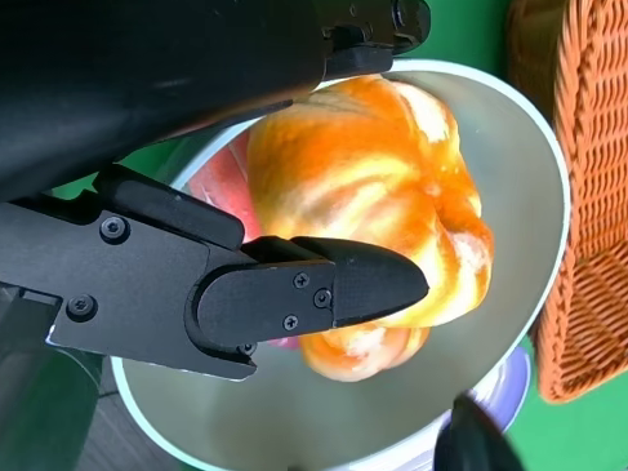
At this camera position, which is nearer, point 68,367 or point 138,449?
point 68,367

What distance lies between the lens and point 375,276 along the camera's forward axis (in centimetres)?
13.8

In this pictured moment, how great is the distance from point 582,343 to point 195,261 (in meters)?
0.341

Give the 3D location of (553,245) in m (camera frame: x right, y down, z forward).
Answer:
(0.113, 0.005, 0.233)

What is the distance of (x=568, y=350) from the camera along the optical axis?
35.7cm

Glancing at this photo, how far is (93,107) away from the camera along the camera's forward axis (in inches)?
2.77

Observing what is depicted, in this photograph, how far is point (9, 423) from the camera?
396 mm

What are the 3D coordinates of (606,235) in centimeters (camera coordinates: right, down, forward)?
(23.0, 0.0, 38.5)

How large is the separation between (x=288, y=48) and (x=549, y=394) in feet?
1.031

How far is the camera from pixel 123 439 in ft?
4.293

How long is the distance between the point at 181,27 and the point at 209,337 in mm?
65

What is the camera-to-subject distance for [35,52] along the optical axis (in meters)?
0.065

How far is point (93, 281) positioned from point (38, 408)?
38.8 cm

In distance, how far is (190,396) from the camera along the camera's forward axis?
0.241m

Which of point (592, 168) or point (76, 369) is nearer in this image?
point (592, 168)

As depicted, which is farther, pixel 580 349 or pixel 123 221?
pixel 580 349

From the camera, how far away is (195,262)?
0.364ft
